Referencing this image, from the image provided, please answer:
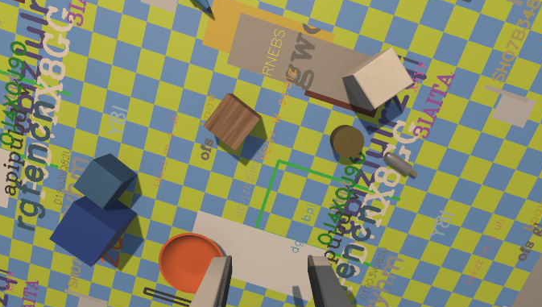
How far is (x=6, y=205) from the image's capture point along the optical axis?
38.9 centimetres

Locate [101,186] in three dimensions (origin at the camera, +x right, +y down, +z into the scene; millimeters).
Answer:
(-183, 36, 341)

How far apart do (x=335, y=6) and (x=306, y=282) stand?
319mm

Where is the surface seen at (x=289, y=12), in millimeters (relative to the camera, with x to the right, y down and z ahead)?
(19, -146, 345)

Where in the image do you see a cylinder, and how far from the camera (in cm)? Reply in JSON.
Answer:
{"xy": [347, 140], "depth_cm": 34.5}

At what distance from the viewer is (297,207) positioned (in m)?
0.38

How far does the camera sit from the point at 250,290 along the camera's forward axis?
40.3 cm

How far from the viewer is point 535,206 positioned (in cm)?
37.8

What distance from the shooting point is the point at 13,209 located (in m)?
0.39

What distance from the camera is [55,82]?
1.185ft

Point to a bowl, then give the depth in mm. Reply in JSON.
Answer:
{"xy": [187, 260], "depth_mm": 393}

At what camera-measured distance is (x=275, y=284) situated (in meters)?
0.40

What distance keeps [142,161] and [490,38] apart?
1.311ft

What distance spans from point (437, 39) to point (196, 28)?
253 mm

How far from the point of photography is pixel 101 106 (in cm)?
36.5

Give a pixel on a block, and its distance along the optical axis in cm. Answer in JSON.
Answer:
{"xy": [232, 121], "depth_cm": 32.5}

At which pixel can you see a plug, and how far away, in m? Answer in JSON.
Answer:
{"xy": [399, 163], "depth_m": 0.359}

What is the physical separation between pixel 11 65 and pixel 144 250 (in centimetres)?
25.9
